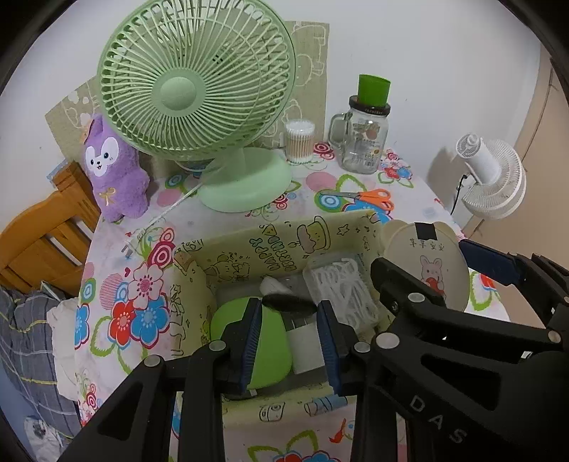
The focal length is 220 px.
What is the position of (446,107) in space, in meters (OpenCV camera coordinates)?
(0.481, -0.426, 0.419)

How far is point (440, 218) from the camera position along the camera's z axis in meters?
0.325

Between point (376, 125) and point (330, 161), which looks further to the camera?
point (330, 161)

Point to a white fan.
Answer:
(494, 181)

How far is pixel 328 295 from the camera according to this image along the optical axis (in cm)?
21.1

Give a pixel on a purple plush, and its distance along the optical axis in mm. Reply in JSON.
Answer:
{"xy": [114, 171], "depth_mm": 273}

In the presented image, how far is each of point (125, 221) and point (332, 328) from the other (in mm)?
439

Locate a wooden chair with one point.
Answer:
(43, 242)

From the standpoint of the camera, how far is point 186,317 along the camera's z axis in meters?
0.163

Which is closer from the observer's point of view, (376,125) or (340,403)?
(340,403)

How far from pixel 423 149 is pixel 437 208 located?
0.354 metres

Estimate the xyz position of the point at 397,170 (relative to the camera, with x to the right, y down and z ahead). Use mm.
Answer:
(233, -164, 399)

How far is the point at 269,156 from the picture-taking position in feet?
1.282

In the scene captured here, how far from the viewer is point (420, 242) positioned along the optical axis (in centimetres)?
12.6

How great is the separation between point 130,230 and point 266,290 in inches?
12.03

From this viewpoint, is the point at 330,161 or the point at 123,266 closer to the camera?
the point at 123,266

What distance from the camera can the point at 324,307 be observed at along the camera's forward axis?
11.0 cm

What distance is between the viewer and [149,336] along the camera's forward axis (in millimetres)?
229

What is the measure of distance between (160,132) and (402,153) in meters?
0.634

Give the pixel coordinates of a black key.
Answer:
[290,304]

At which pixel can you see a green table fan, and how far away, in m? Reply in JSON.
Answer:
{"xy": [196, 92], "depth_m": 0.145}

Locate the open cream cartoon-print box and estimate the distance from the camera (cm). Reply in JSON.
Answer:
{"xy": [270, 245], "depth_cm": 20.8}

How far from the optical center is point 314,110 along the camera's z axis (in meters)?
0.399
